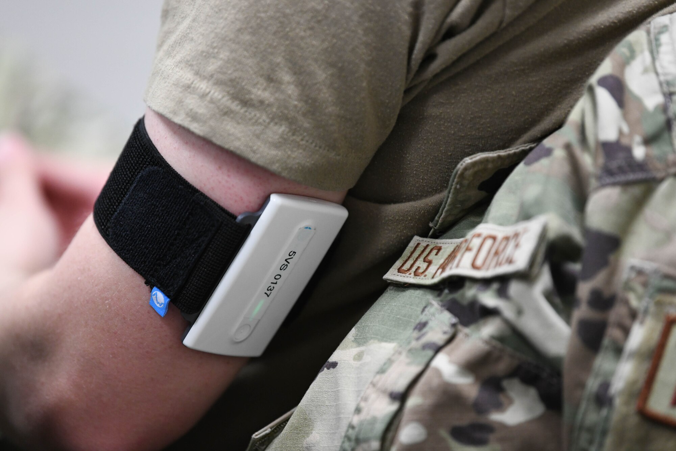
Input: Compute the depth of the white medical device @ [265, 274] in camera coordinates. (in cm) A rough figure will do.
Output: About 41 cm.
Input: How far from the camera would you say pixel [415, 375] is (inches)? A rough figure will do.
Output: 14 in, roughly.
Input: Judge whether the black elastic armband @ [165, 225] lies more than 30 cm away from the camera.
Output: Yep.
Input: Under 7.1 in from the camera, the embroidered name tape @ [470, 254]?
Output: Nope.
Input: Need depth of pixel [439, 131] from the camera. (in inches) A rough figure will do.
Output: Depth: 16 in.
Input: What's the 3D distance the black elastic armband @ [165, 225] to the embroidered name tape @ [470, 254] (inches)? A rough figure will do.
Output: 7 in or so.
